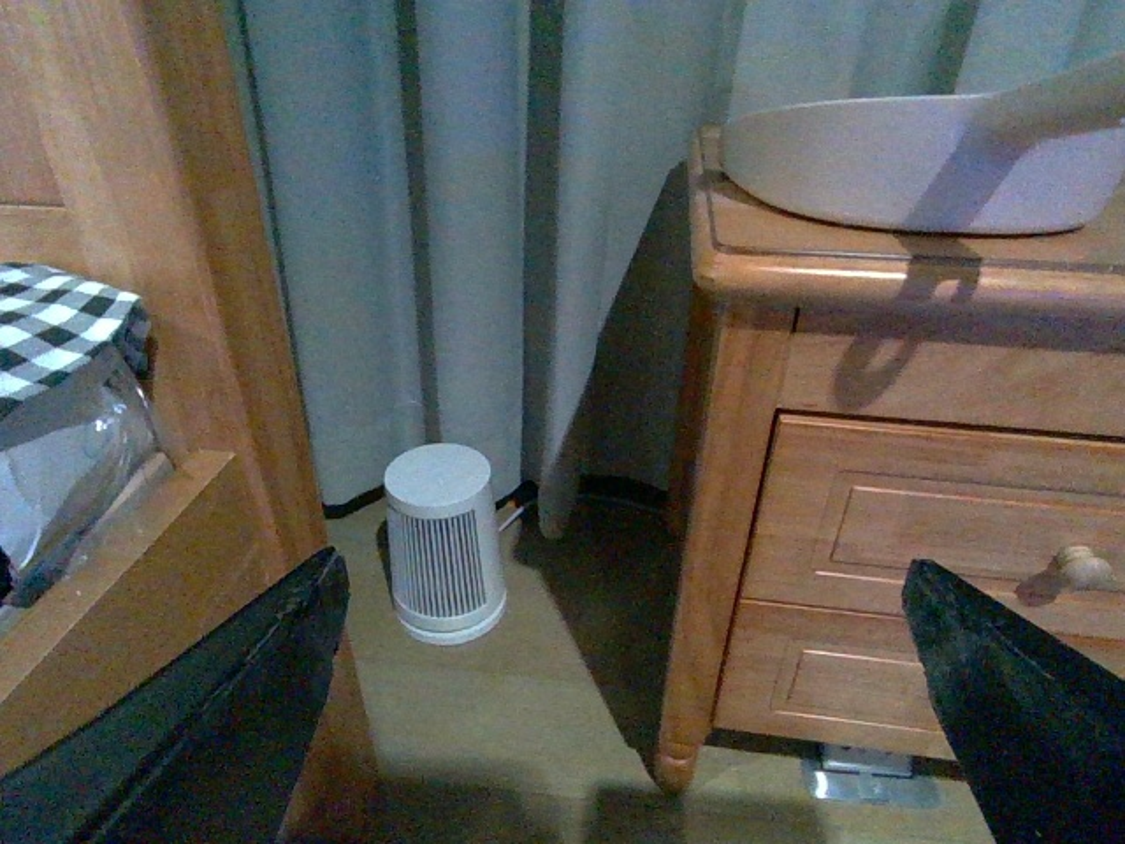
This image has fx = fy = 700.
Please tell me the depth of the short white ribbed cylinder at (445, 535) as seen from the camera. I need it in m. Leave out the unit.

0.725

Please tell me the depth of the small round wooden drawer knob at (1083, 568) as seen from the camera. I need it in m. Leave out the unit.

0.404

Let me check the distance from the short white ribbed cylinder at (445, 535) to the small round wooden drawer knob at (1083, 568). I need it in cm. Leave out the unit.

53.2

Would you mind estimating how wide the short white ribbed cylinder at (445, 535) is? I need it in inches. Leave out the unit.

4.9

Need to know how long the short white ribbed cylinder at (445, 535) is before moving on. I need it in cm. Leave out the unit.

22.8

